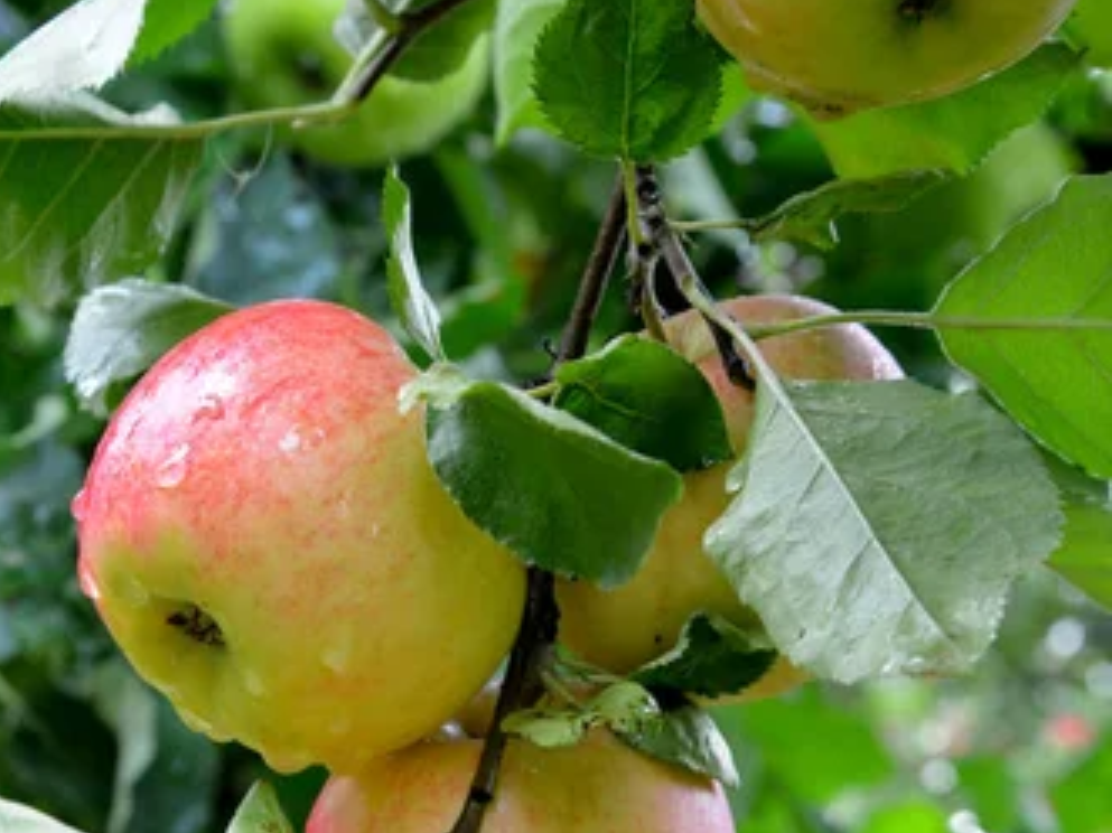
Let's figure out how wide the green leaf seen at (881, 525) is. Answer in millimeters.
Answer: about 51 millimeters
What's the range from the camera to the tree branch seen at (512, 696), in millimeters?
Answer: about 492 millimeters
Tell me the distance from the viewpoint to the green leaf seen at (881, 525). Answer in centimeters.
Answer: about 45.5 centimeters
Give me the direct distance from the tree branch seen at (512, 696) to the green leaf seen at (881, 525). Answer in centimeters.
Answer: about 6.8 centimeters
